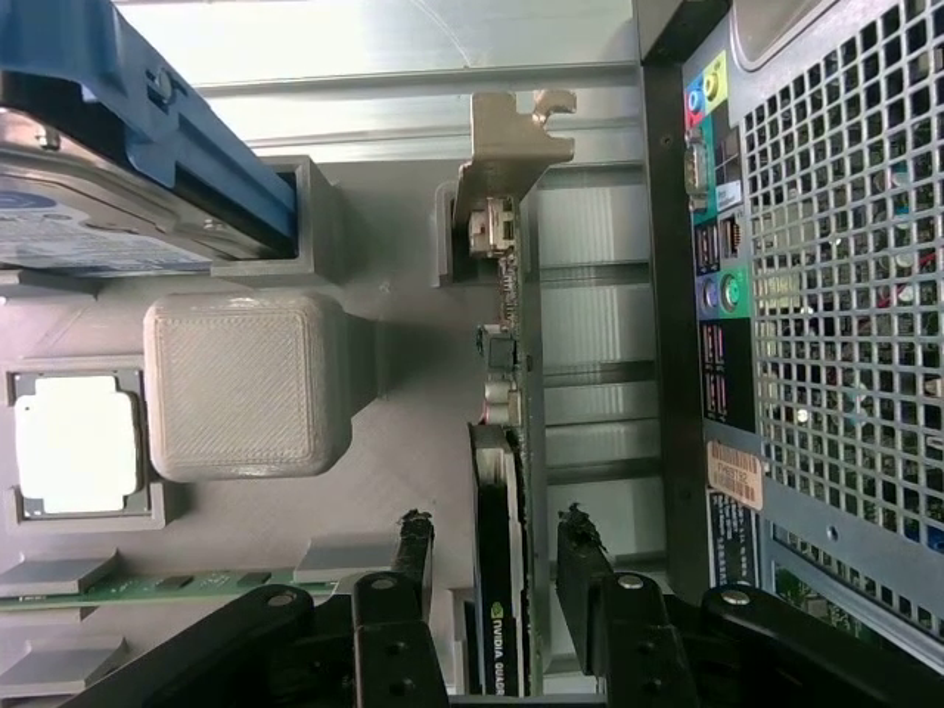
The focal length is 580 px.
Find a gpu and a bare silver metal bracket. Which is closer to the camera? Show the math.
Gpu: at (499, 589), depth ≈ 15.4 cm
Bare silver metal bracket: at (508, 149), depth ≈ 10.6 cm
Compare the depths: 10.6 < 15.4
Answer: bare silver metal bracket
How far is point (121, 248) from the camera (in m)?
0.160
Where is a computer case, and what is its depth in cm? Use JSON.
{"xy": [841, 294], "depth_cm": 13.9}
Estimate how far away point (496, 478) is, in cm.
15.4
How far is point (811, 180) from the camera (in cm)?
14.6
